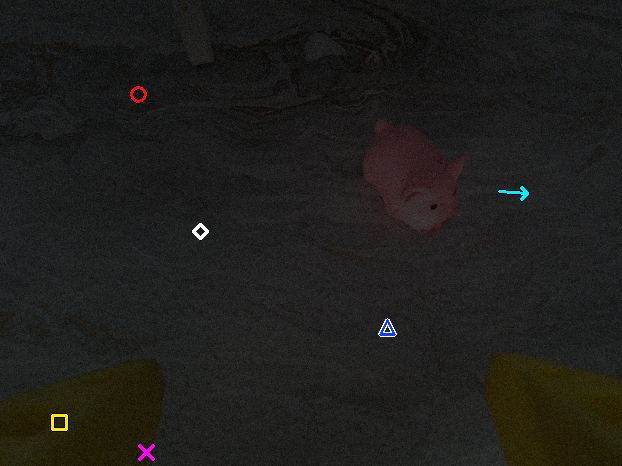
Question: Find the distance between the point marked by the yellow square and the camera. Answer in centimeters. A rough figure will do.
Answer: 6 centimeters.

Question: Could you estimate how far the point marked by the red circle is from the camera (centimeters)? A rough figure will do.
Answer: 18 centimeters.

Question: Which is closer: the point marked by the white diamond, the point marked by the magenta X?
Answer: The point marked by the magenta X.

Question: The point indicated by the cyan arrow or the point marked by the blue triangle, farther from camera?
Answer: The point indicated by the cyan arrow.

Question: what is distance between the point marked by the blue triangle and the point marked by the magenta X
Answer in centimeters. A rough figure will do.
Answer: 10 centimeters.

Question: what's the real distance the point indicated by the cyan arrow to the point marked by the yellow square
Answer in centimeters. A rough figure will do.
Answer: 19 centimeters.

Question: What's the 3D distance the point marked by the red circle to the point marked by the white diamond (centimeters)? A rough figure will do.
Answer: 8 centimeters.

